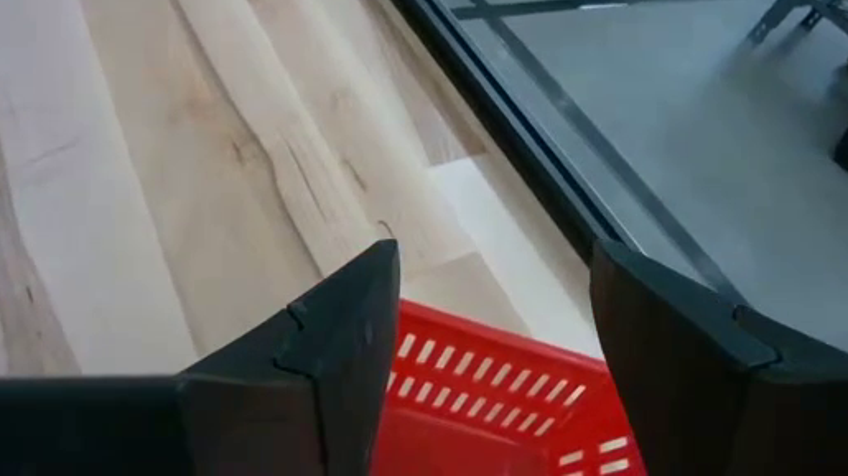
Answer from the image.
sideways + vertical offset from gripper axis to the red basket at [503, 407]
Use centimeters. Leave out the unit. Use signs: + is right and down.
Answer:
0.7, 9.4
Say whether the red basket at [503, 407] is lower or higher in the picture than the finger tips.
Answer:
lower
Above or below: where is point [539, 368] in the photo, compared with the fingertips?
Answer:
below
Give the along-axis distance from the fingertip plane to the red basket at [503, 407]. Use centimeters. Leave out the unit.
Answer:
6.0
